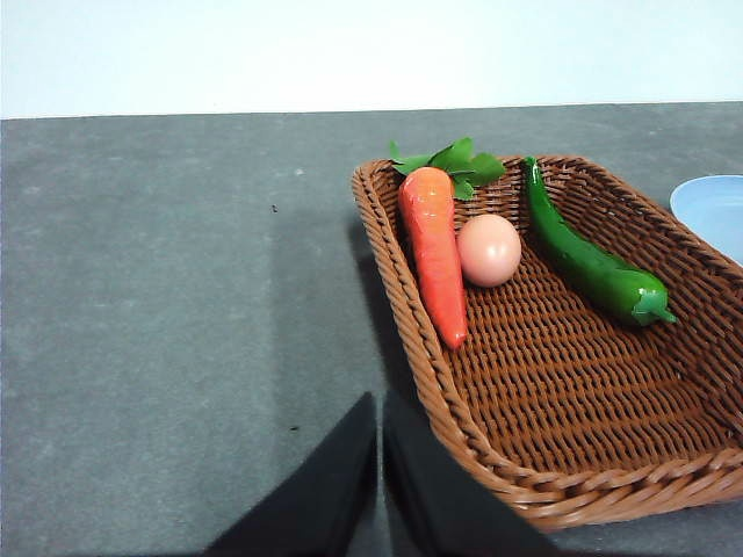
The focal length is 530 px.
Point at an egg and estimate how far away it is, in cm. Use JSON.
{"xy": [488, 248], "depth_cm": 33.6}
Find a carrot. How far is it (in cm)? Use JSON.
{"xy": [435, 248], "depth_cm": 33.1}
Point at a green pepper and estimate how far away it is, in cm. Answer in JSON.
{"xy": [592, 261], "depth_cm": 33.9}
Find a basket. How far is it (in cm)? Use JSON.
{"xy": [557, 406], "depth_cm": 27.1}
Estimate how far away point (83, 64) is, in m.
0.63
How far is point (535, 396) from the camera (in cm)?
27.7
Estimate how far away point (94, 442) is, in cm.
25.9
